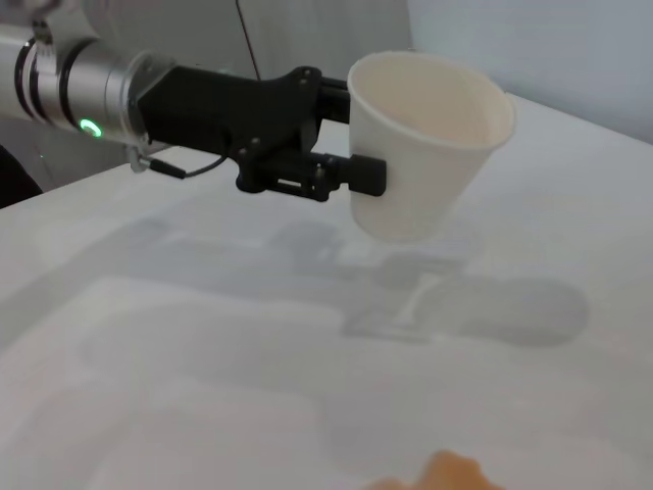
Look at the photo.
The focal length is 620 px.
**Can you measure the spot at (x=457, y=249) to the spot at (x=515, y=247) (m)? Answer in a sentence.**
The spot at (x=457, y=249) and the spot at (x=515, y=247) are 0.042 meters apart.

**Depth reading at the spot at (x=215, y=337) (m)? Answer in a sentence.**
From the lens, the spot at (x=215, y=337) is about 0.435 meters away.

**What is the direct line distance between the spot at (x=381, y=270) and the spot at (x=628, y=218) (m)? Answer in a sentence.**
The segment joining the spot at (x=381, y=270) and the spot at (x=628, y=218) has a length of 0.186 meters.

